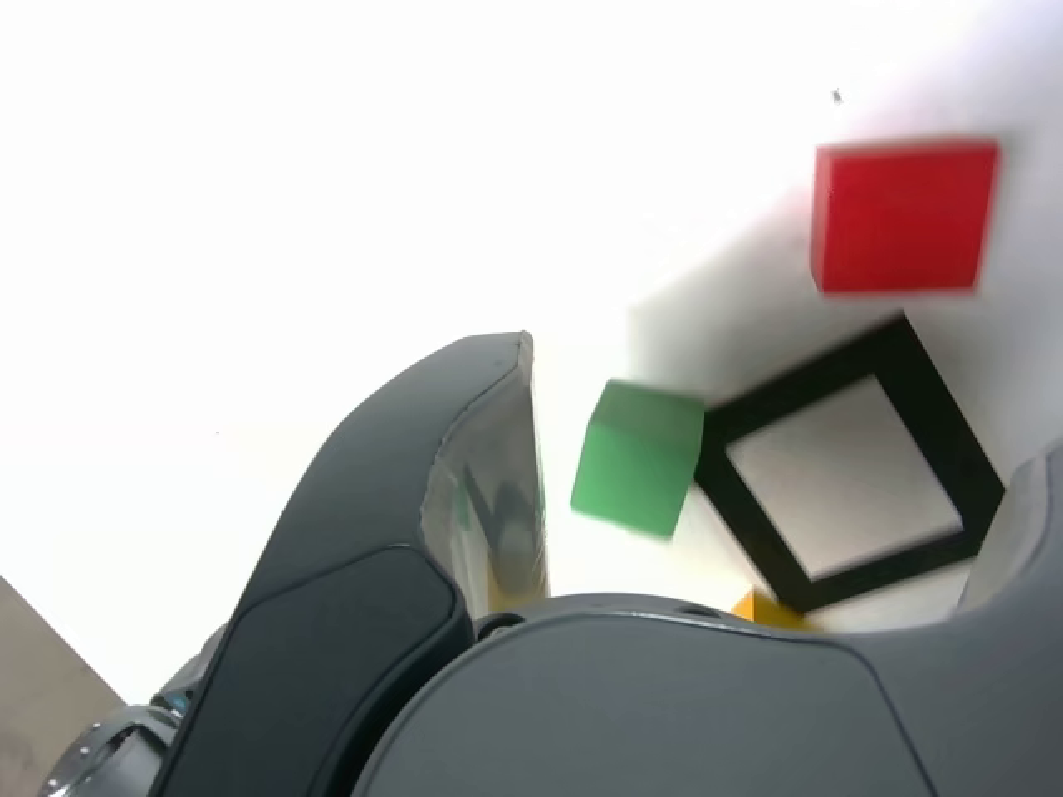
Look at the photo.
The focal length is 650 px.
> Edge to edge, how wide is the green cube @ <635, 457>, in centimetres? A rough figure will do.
4 centimetres
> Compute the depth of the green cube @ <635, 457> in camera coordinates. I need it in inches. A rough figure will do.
9 inches
